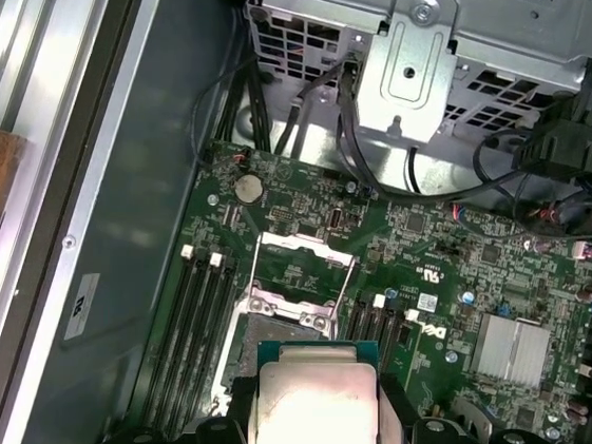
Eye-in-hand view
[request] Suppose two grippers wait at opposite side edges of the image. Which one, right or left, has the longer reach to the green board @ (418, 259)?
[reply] left
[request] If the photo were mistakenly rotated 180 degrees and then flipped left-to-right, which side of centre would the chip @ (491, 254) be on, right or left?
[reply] right
